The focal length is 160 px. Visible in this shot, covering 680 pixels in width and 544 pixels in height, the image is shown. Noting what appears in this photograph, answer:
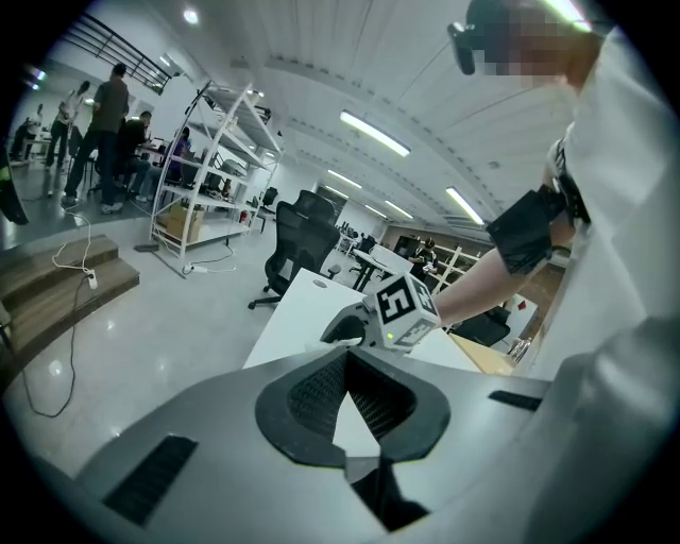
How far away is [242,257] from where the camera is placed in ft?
7.069

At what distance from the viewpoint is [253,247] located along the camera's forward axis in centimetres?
274.3

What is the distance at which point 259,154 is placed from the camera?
2.710 m

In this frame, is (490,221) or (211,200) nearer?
(211,200)

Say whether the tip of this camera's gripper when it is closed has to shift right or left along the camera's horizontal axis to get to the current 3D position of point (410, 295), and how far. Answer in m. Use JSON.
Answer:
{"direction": "right", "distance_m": 0.074}

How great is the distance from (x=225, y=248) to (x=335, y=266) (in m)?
1.859

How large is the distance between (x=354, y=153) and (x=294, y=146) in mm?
2331

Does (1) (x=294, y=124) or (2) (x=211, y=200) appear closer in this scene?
(2) (x=211, y=200)

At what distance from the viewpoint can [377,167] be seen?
365.0 centimetres

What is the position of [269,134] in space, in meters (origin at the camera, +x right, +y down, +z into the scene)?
(-1.139, -2.093, 1.880)

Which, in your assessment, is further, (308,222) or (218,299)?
(218,299)

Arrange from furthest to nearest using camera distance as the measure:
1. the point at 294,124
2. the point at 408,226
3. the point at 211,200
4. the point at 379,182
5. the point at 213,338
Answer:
the point at 408,226
the point at 379,182
the point at 294,124
the point at 211,200
the point at 213,338

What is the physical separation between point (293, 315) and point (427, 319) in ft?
0.942

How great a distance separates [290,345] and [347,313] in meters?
0.121

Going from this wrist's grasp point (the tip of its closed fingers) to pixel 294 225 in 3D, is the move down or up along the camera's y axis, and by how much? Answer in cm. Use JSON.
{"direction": "up", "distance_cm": 36.2}

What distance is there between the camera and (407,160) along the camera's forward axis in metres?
2.888

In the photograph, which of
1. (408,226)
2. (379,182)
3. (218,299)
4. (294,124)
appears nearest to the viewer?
(218,299)

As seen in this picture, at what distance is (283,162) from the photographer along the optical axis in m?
4.974

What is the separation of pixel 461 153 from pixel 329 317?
302.4cm

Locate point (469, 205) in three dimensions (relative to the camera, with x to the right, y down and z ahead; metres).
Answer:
(2.370, -1.243, 2.466)

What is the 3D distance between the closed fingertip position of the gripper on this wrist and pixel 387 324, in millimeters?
102

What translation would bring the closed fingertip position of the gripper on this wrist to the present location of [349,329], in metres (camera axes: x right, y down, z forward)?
(0.002, 0.058, 0.182)

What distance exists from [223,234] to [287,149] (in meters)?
4.036

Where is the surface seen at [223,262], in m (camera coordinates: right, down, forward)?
(-1.529, -0.103, 1.763)

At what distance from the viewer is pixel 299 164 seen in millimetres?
4948

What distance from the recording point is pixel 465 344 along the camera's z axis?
73.1cm

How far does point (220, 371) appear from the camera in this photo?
73.9cm
